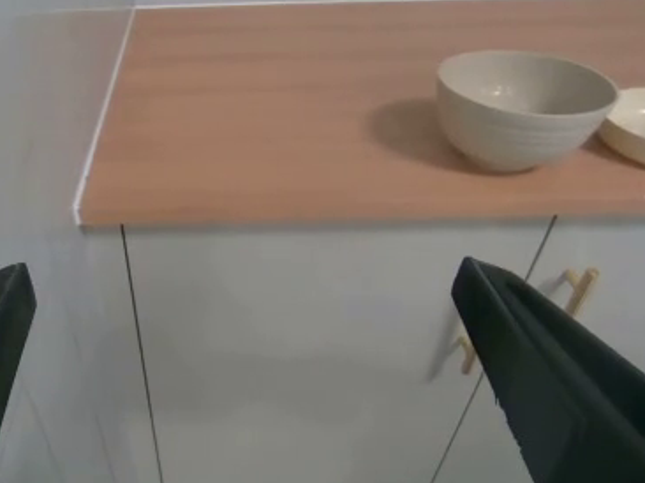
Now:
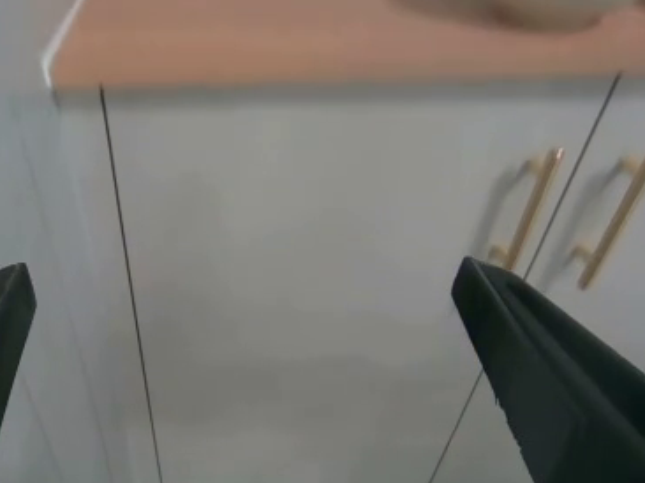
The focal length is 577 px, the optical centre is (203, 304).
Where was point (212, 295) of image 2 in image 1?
[215, 374]
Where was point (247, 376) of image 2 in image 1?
[246, 437]
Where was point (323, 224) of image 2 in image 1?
[311, 321]
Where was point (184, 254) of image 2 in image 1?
[190, 344]
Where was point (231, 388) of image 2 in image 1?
[232, 446]
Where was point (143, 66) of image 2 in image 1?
[158, 211]
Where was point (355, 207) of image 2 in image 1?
[338, 308]
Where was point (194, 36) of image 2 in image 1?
[201, 182]
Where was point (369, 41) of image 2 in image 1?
[347, 188]
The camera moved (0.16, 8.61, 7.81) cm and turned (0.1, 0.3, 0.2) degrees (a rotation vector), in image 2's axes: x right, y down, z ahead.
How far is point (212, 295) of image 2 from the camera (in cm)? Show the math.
Match in image 1: (215, 374)
Lens distortion: small
With the camera's turn undone = (215, 374) rotated by (-0.1, -0.3, -0.2) degrees = (212, 375)
Shift in y = 375 - 295 = 80 px
Pixels from centre = 375 - 304 = 71 px
Depth = (focal length × move down - pixels from centre × move ahead) / shift = (577 × 8.61 - 71 × 7.81) / 80 = (4967.97 - 554.51) / 80 = 4413.46 / 80 = 55.2 cm
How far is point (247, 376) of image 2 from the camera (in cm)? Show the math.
Match in image 1: (246, 437)
Lens distortion: small
With the camera's turn undone = (246, 437) rotated by (-0.1, -0.3, -0.2) degrees = (243, 438)
Shift in y = 438 - 376 = 62 px
Pixels from centre = 438 - 304 = 134 px
Depth = (focal length × move down - pixels from centre × move ahead) / shift = (577 × 8.61 - 134 × 7.81) / 62 = (4967.97 - 1046.54) / 62 = 3921.43 / 62 = 63.2 cm
